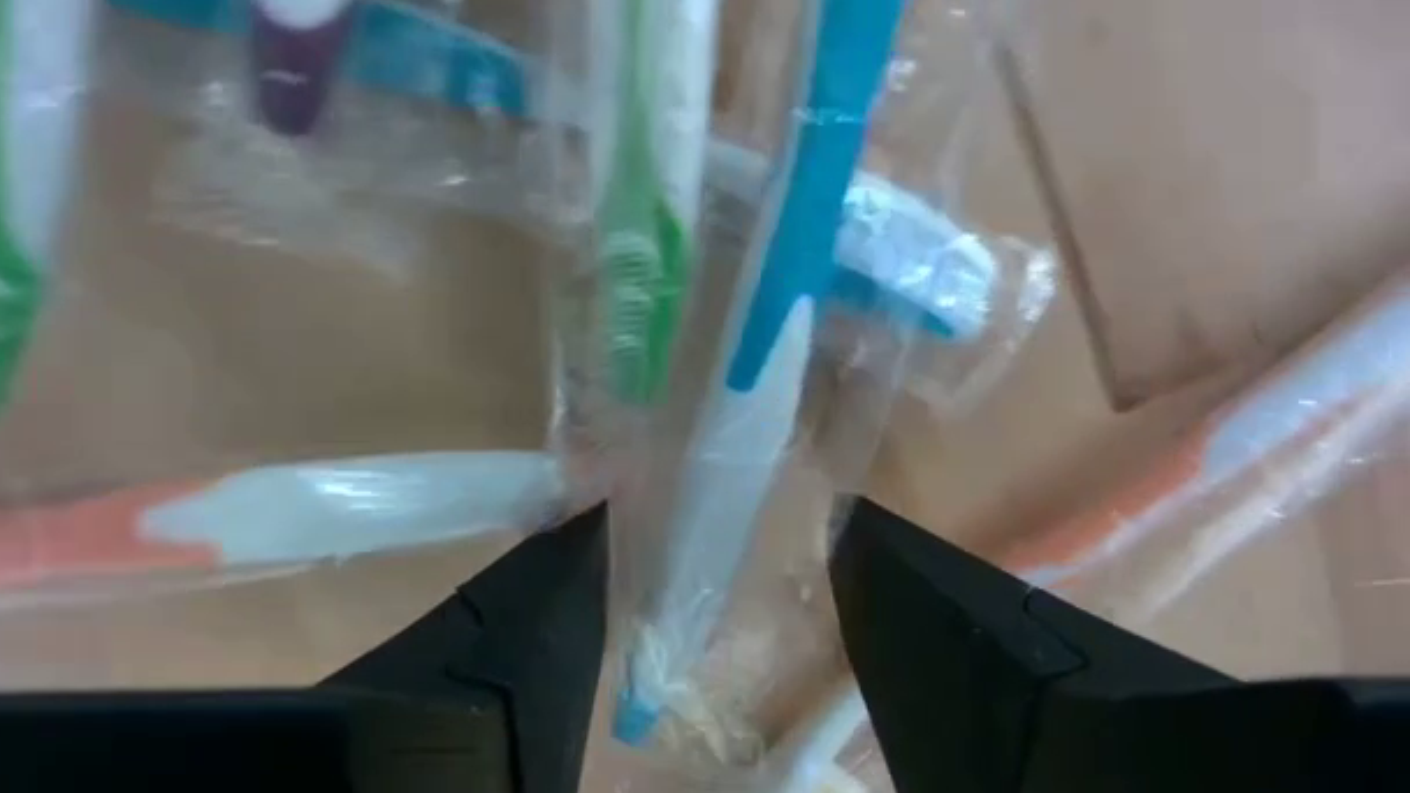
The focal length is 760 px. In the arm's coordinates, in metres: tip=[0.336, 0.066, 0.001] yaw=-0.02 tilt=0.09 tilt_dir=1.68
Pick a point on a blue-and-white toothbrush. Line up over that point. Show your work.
Blue-and-white toothbrush: pixel (750, 437)
Going straight down, the gripper lands at: (737, 534)
Offset right in the picture ≈ 0.000 m
Offset up in the picture ≈ 0.019 m
Picture right, in the arm's axes = (cos(yaw), sin(yaw)) = (cos(-0.02), sin(-0.02)) = (1.000, -0.020)
Picture up, in the arm's axes = (-sin(yaw), cos(yaw)) = (0.020, 1.000)
Move = offset right × picture right + offset up × picture up = 0.000 × (1.000, -0.020) + 0.019 × (0.020, 1.000) = (0.000, 0.019) m
New position = tip + move = (0.336, 0.066) + (0.000, 0.019) = (0.336, 0.085) m
Length of the move = √(0.000² + 0.019²) = 0.019 m
Already lined up (within 0.02 m)? 0.019 < 0.02, so yes
